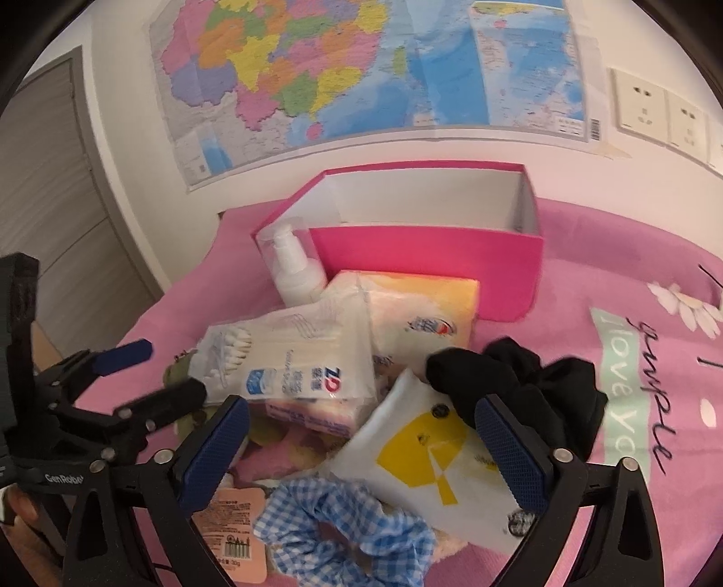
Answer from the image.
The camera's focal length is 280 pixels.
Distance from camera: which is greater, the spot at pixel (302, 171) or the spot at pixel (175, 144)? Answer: the spot at pixel (175, 144)
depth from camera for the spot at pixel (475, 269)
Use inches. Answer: 8.0in
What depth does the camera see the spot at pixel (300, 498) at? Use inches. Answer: 4.3in
